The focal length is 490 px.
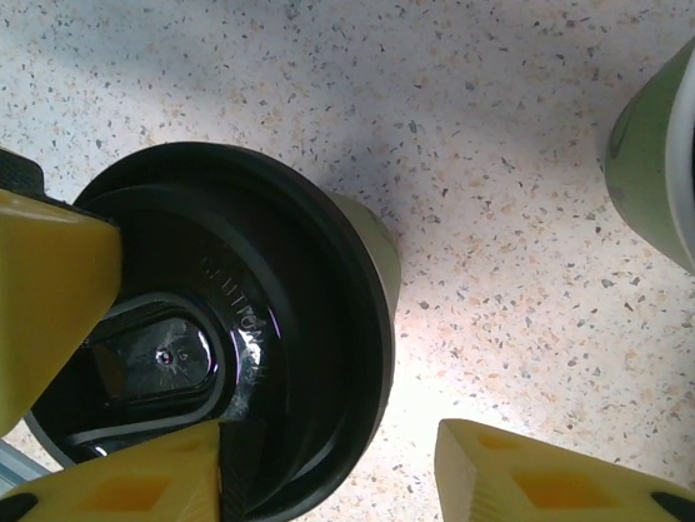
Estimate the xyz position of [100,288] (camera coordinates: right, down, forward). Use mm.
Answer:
(-46, 5, 89)

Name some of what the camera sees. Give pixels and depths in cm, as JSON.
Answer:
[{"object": "lid", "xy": [254, 318], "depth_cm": 8.9}]

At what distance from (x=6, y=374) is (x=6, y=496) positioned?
1.6cm

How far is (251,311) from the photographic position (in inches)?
3.51

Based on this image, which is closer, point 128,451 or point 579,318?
point 128,451

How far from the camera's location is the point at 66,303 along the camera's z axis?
0.256 ft

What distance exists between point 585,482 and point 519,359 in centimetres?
14.2

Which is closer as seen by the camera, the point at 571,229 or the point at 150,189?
the point at 150,189

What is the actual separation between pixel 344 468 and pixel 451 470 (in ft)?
0.09

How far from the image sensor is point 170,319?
0.10 meters

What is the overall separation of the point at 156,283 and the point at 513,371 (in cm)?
15.9

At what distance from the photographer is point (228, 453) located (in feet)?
0.26

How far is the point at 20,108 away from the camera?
0.25 metres

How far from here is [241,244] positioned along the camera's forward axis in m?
0.09

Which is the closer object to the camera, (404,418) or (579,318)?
(579,318)

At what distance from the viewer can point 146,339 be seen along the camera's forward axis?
0.328ft

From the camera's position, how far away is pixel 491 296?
203mm

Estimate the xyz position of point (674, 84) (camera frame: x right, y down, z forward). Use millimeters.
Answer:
(67, -36, 102)
